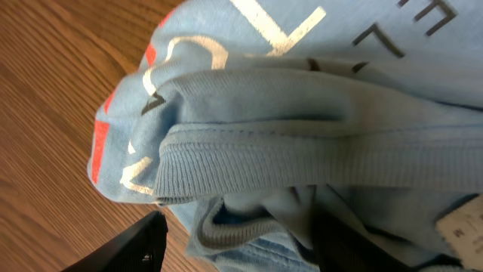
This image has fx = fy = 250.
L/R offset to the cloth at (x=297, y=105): right by 1.7 centimeters
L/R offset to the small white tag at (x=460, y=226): right by 7.1 centimeters
